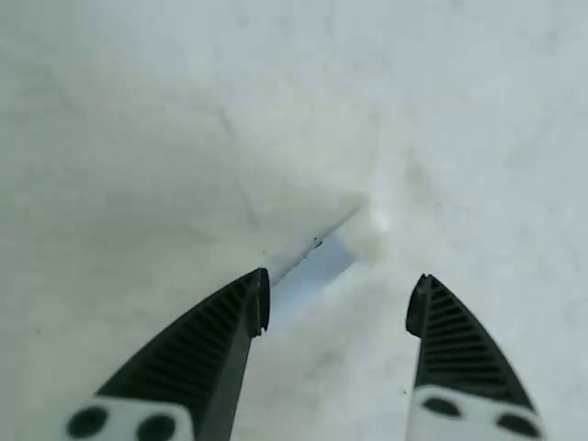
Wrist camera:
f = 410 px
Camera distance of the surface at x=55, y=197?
144 mm.
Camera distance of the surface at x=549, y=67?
115 mm.
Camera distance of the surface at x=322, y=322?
151 mm.
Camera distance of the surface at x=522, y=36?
113 mm.
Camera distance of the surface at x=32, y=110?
134 mm.
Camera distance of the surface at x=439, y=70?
118 mm.
